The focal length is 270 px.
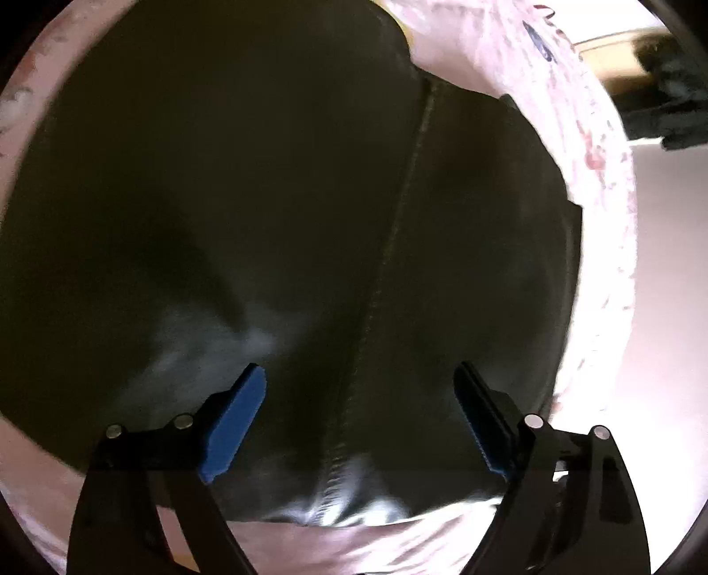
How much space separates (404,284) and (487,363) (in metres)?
0.106

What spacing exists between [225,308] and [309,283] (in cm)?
5.0

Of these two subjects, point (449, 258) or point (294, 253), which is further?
point (449, 258)

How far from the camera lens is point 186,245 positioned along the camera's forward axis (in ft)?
0.374

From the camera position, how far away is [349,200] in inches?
6.17

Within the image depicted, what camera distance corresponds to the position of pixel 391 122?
15.5 centimetres

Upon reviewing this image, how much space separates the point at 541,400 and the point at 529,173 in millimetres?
249

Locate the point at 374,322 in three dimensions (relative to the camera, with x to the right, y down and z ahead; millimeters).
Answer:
(11, 15, 173)

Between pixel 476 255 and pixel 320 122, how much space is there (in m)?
0.147

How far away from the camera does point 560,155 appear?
27.8 cm

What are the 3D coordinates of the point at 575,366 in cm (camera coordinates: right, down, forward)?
(40.3, 12.6, 37.4)

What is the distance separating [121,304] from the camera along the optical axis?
0.099 metres

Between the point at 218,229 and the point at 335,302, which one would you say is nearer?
the point at 218,229

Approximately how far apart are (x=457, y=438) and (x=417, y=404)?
0.198ft

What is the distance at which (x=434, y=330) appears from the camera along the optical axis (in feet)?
0.622

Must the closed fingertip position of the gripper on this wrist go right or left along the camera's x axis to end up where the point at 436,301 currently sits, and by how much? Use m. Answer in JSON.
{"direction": "right", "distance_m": 0.057}

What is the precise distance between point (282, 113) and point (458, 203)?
137 millimetres

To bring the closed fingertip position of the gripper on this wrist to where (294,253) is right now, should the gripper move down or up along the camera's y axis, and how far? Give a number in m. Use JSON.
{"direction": "up", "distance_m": 0.059}

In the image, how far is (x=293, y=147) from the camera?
0.427ft

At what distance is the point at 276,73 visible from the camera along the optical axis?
0.110 m

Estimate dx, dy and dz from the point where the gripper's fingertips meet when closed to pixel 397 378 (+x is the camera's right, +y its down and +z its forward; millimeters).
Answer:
(28, 20, 50)

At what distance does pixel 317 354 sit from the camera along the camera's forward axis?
0.160 meters

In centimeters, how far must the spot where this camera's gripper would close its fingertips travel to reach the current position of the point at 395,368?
5.7

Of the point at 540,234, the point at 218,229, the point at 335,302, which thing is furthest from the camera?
the point at 540,234

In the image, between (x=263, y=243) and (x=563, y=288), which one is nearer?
(x=263, y=243)

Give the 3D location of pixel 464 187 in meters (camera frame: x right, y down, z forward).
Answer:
(0.083, -0.085, 0.187)

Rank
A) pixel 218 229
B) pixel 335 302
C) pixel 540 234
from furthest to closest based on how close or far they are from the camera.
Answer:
pixel 540 234 → pixel 335 302 → pixel 218 229
